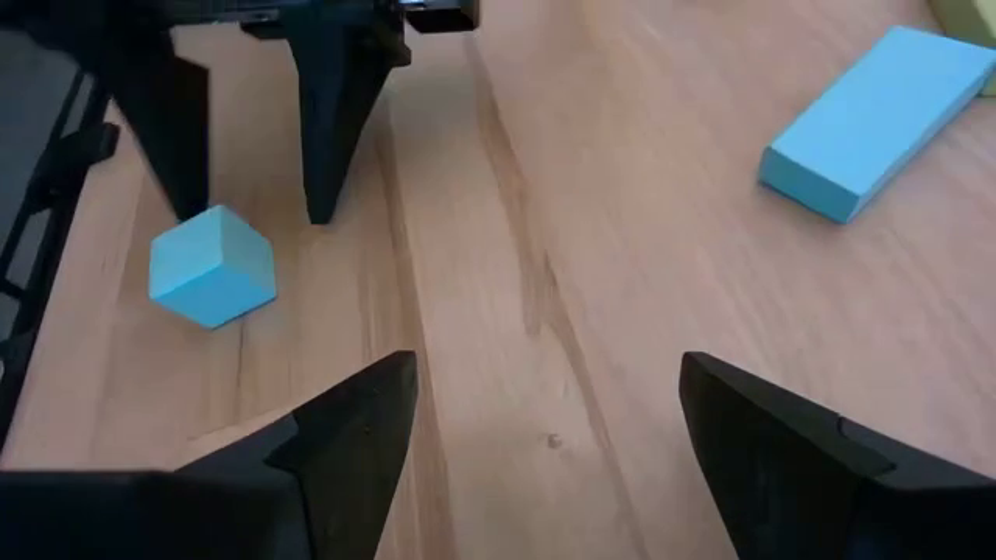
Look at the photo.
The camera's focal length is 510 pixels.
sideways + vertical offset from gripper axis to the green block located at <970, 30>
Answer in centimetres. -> right 13.1, up 7.3
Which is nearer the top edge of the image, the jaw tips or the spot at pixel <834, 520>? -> the jaw tips
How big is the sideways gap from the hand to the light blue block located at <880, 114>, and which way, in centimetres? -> right 9.7
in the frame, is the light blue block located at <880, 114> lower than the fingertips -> no
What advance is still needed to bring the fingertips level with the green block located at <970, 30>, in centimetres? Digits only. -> 7.3
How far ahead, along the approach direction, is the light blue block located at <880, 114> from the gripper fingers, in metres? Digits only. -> 0.054
